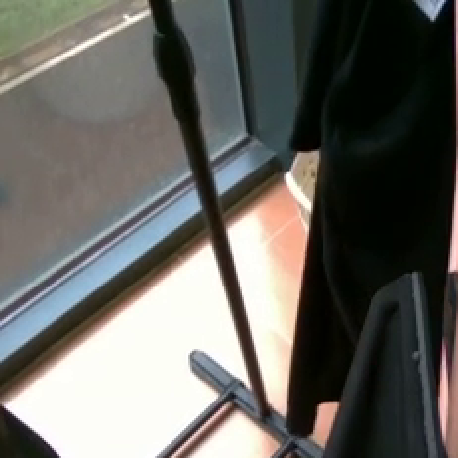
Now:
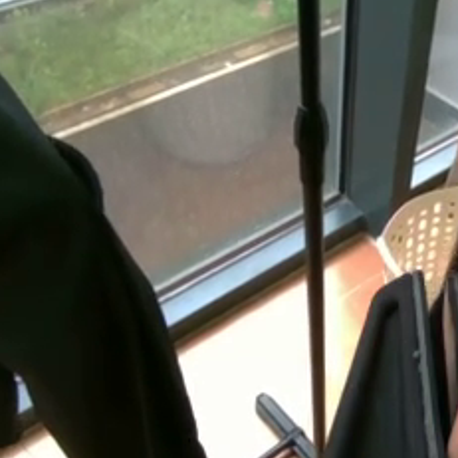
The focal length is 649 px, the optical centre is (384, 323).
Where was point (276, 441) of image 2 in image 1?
[216, 395]
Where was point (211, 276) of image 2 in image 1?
[124, 239]
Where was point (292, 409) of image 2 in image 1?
[229, 363]
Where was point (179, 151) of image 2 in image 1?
[62, 110]
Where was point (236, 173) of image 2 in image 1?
[131, 126]
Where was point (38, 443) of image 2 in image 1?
out of view
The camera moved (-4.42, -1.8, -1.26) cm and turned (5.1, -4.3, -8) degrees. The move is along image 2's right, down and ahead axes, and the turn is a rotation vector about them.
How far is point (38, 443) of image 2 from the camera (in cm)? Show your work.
In image 1: out of view, so can't triangulate
Depth by eye ≈ 125.0 cm
